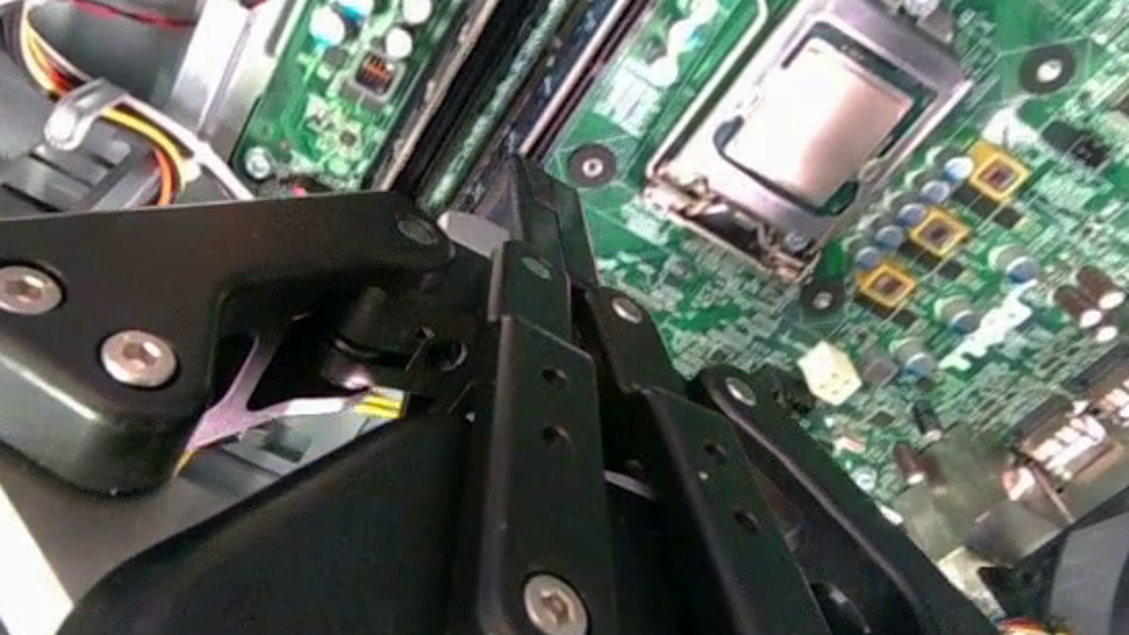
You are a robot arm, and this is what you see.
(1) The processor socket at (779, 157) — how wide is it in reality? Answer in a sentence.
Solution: Edge to edge, the processor socket at (779, 157) spans 67 mm.
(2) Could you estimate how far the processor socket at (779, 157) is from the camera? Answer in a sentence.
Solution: The processor socket at (779, 157) has a depth from the camera of 197 mm.
